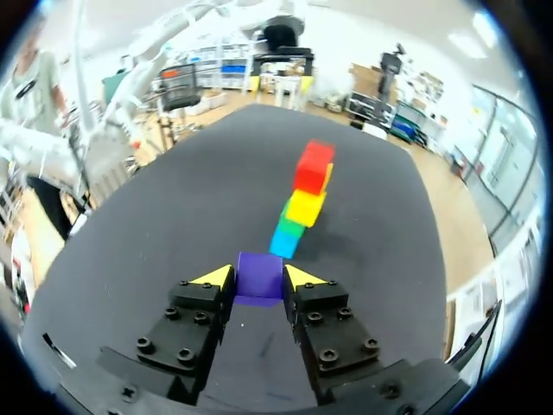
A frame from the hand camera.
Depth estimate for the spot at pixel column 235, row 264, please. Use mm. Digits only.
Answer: 220
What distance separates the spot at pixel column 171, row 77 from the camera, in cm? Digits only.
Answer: 185.8
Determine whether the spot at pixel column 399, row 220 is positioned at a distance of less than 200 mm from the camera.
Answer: no
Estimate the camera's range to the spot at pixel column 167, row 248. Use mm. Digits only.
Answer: 226
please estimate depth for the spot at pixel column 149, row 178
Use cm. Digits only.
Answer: 33.1
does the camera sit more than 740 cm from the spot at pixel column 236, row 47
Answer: no
